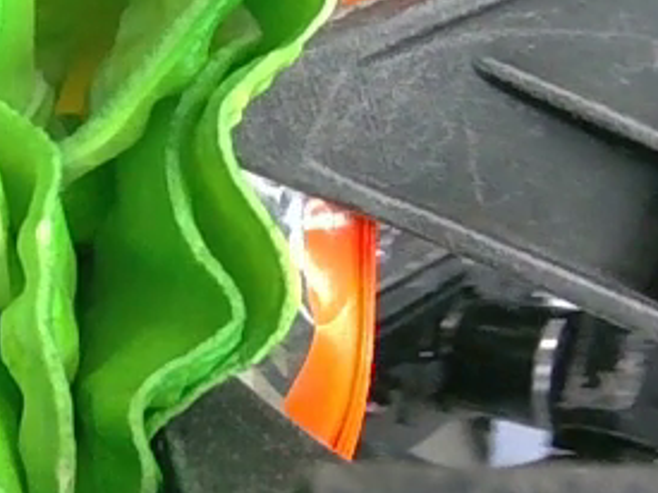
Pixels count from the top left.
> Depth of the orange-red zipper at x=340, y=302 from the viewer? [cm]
14.6 cm
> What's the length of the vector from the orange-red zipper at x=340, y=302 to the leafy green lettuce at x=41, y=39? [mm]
66 mm
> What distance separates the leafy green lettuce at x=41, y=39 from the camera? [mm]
92 mm
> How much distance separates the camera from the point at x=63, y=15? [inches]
3.7 in
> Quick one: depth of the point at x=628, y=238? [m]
0.157 m
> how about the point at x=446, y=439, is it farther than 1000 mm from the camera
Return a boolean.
false
